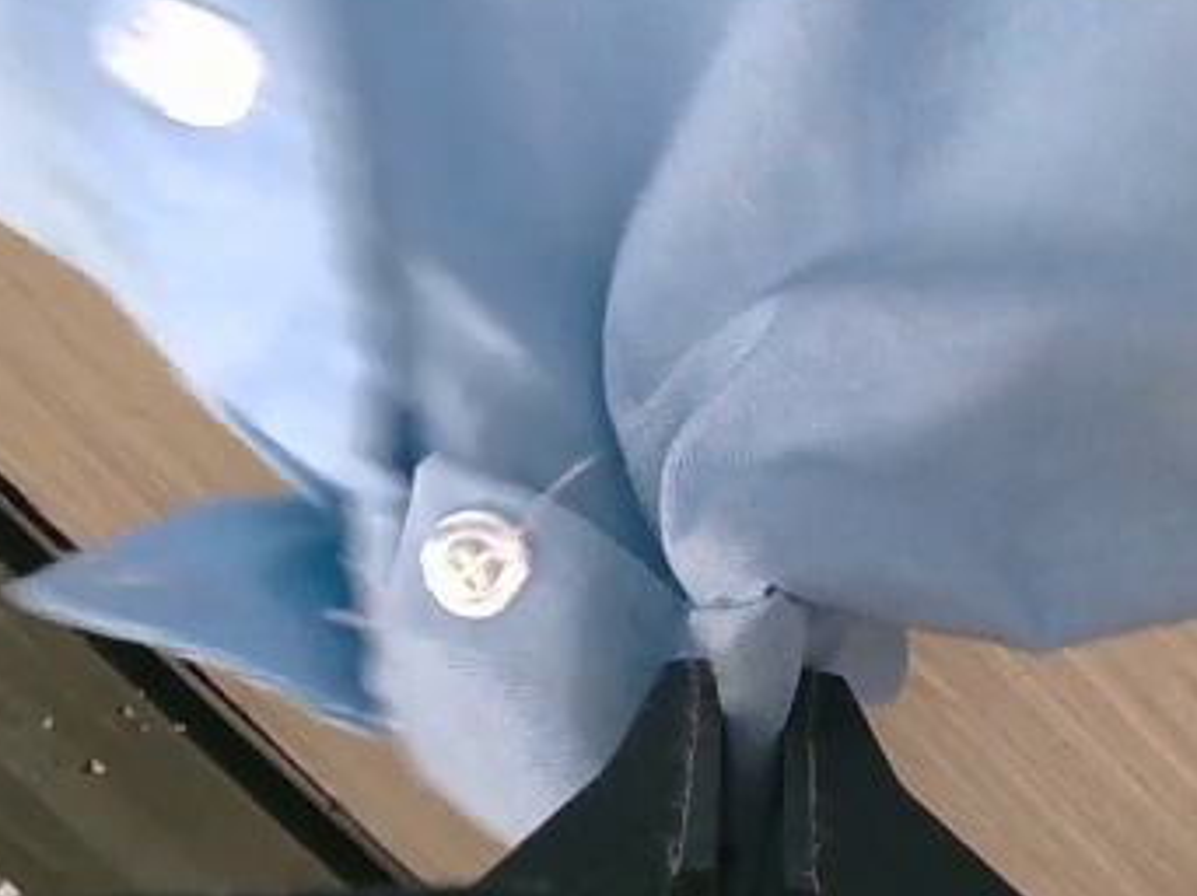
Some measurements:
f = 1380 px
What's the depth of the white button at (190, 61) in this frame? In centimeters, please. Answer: 15.6 centimeters
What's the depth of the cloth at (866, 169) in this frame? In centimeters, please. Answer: 15.9 centimeters
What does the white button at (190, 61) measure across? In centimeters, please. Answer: 1.2 centimeters
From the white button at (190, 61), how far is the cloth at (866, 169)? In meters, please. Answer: 0.079 meters
